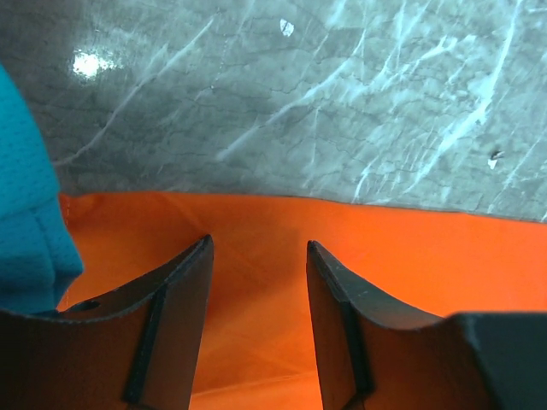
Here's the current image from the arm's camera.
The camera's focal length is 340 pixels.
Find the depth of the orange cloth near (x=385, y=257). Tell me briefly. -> Looks like 0.206 m.
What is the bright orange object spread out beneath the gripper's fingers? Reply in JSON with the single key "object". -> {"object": "cloth"}
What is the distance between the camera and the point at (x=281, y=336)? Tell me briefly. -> Roughly 0.189 m.
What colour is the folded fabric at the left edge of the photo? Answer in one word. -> Teal
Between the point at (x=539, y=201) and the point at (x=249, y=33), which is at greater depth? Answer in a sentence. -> That's the point at (x=539, y=201).
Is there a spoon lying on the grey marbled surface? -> No, there is no spoon.
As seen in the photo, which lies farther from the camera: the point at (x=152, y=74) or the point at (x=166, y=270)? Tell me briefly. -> Probably the point at (x=152, y=74).
